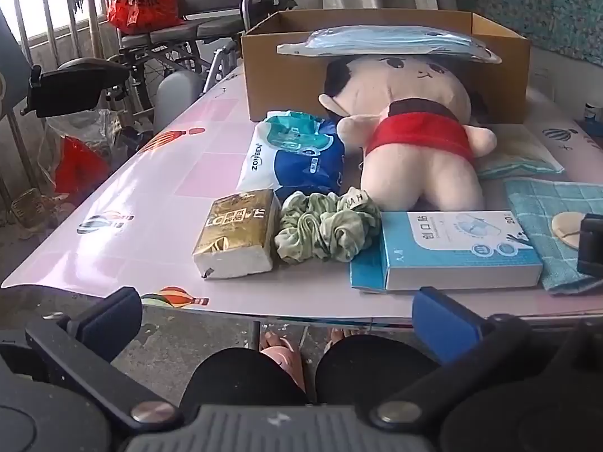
[request] Can you tell whether the green scrunchie is broader than 10 centimetres?
[reply] no
[request] Please compare the green scrunchie and the mask pack and say which is nearer to the camera.
[reply] The green scrunchie, by the look of it.
[request] If I'm looking through this camera, how far away is the cardboard box?
[reply] It's about 52.3 centimetres away.
